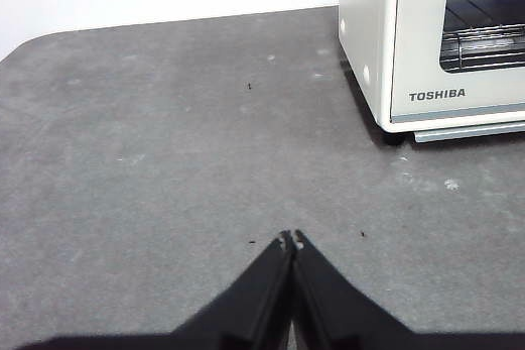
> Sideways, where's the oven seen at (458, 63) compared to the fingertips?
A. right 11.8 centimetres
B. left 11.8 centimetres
A
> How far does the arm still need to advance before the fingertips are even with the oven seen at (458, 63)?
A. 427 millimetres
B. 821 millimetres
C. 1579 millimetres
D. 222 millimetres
D
